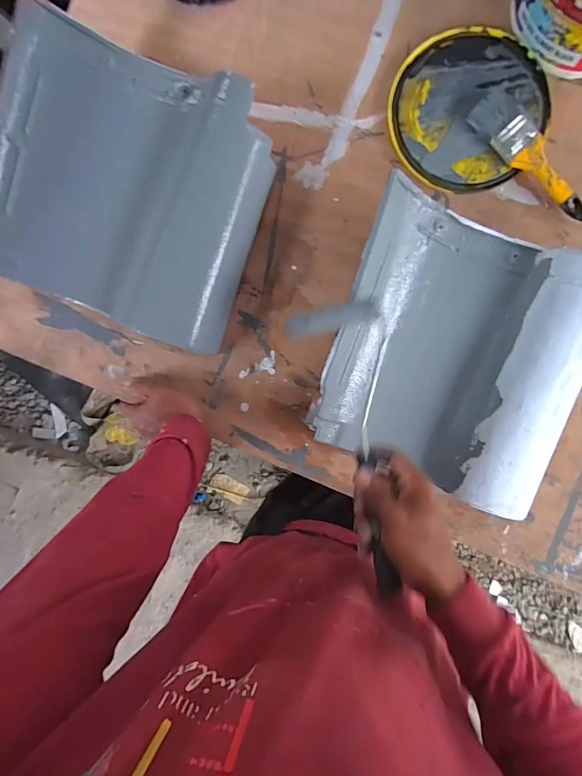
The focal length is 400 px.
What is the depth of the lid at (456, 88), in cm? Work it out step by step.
Opposite edges: (468, 27), (468, 193)
True size ≈ 20.9 cm
Size in the image = 193 − 27 = 166 px
Depth = focal length × true size / size in the image = 400 × 20.9 / 166 = 50.4 cm
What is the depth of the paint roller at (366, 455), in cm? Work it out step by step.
Opposite edges: (298, 312), (398, 591)
True size ≈ 30.5 cm
Size in the image = √((398 − 298)² + (591 − 312)²) = 296 px
Depth = focal length × true size / size in the image = 400 × 30.5 / 296 = 41.2 cm
